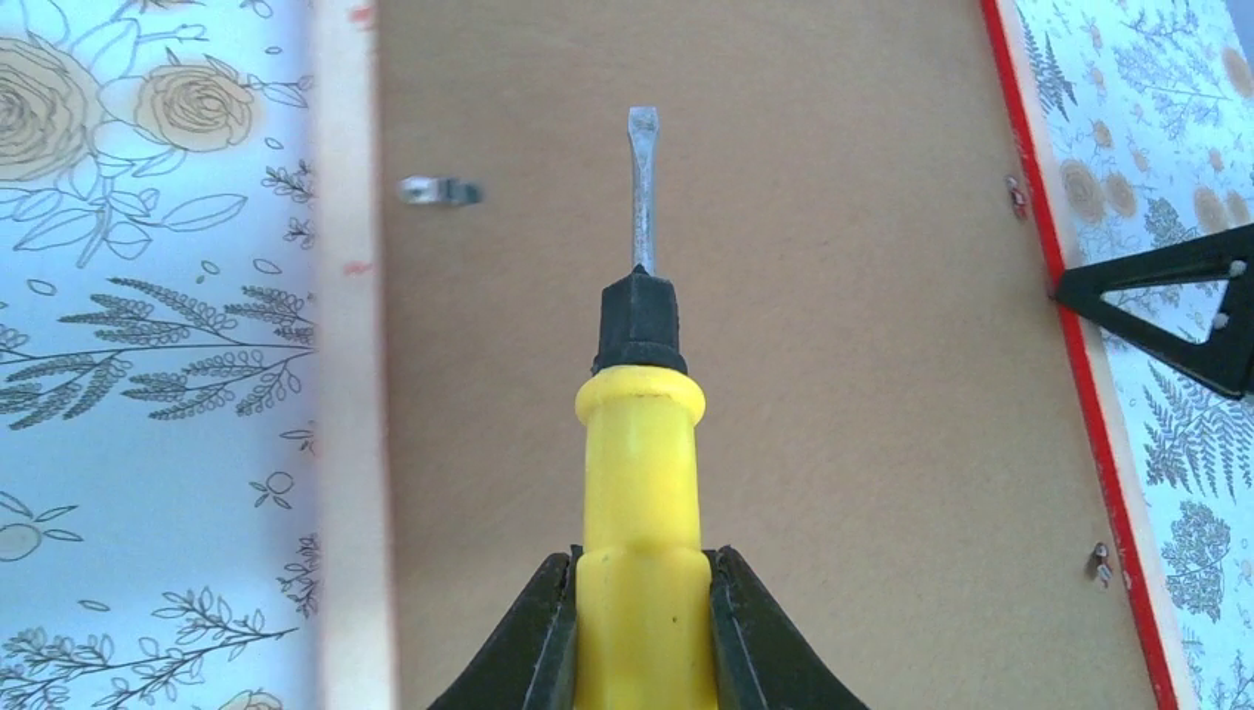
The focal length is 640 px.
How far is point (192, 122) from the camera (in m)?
0.173
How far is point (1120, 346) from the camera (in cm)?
34.2
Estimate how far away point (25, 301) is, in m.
0.149
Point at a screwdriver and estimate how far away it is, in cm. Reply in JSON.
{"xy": [642, 573], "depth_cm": 7.8}
